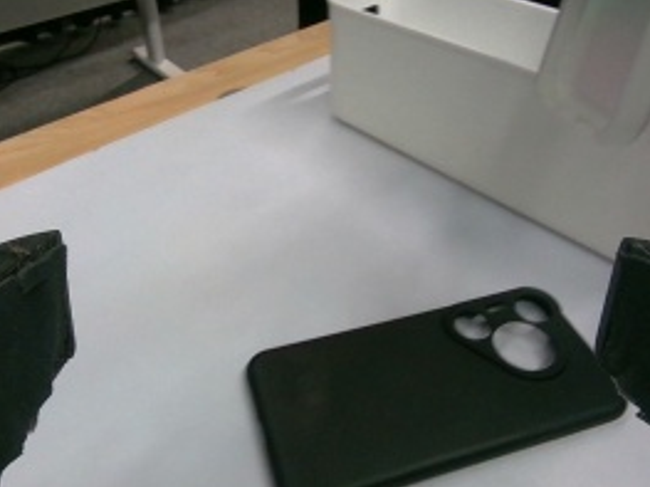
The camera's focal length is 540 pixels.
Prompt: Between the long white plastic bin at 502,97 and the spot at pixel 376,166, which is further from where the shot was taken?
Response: the spot at pixel 376,166

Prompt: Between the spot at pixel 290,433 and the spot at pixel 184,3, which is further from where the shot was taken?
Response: the spot at pixel 184,3

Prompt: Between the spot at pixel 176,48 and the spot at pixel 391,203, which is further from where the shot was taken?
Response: the spot at pixel 176,48

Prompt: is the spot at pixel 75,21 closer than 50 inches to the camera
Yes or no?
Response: no

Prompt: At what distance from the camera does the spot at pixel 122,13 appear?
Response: approx. 82.2 inches

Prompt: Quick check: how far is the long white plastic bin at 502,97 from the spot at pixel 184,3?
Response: approx. 89.7 inches

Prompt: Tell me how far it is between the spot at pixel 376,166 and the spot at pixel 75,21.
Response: approx. 80.0 inches

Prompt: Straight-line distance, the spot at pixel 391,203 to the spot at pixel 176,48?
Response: approx. 72.5 inches

